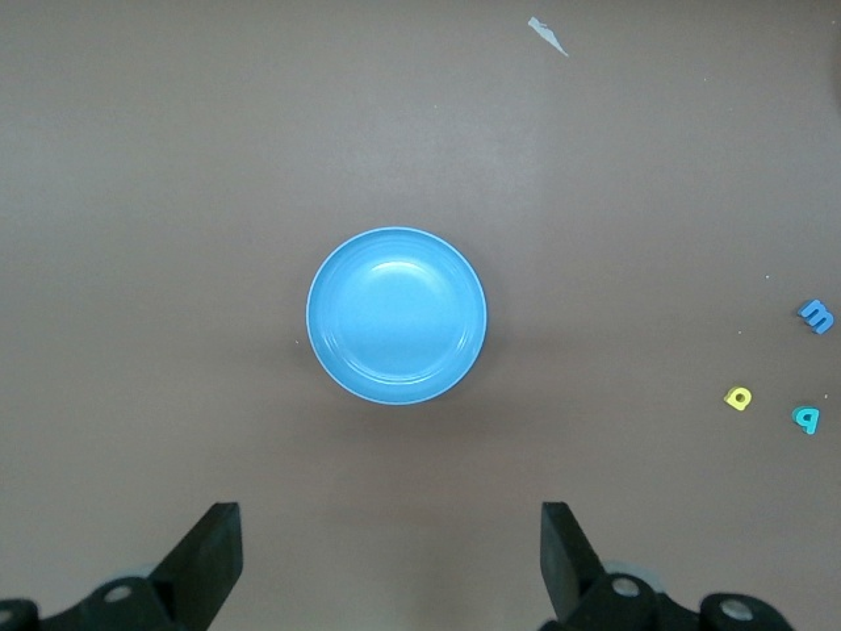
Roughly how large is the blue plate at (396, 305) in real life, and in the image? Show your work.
Actual size: about 19.5 cm
Opposite edges: (306, 316), (485, 316)
Apparent size = 485 - 306 = 179 px
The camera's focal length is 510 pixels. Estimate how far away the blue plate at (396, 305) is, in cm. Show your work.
Distance = focal length * actual size / apparent size = 510 * 19.5 / 179 = 55.6 cm
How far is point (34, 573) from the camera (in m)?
0.64
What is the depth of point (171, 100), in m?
0.55
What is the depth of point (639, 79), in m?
0.54
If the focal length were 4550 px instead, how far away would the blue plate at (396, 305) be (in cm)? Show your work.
Distance = focal length * actual size / apparent size = 4550 * 19.5 / 179 = 495.7 cm
